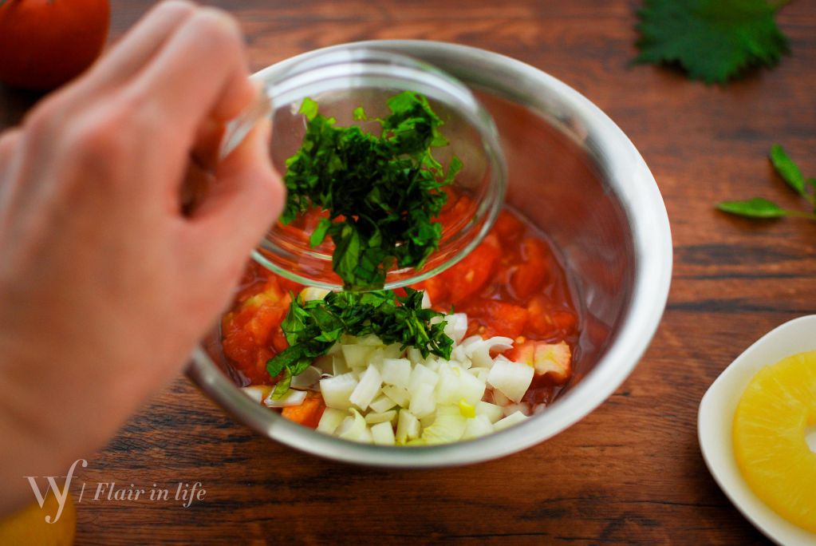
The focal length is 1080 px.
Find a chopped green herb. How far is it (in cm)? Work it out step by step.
Pixel: (373, 187)
Edge pixels: (364, 289), (392, 96)
Apparent size = √((392 − 364)² + (289 − 96)²) = 195 px
Actual size ≈ 7.3 cm
Distance = focal length × actual size / apparent size = 1080 × 7.3 / 195 = 40.4 cm
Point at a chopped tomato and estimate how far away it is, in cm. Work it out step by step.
Pixel: (471, 271)
Edge pixels: (432, 302), (498, 239)
Apparent size = √((498 − 432)² + (302 − 239)²) = 91 px
Actual size ≈ 3.9 cm
Distance = focal length × actual size / apparent size = 1080 × 3.9 / 91 = 46.3 cm
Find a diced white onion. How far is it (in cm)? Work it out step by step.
Pixel: (510, 378)
Edge pixels: (490, 372), (529, 385)
Apparent size = √((529 − 490)² + (385 − 372)²) = 41 px
Actual size ≈ 1.6 cm
Distance = focal length × actual size / apparent size = 1080 × 1.6 / 41 = 42.1 cm
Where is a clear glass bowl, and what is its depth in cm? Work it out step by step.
Pixel: (371, 95)
Edge pixels: (242, 116), (503, 183)
Apparent size = √((503 − 242)² + (183 − 116)²) = 269 px
Actual size ≈ 10.5 cm
Distance = focal length × actual size / apparent size = 1080 × 10.5 / 269 = 42.2 cm
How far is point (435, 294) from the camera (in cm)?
46.4
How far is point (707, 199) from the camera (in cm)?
51.0
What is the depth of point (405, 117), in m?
0.412
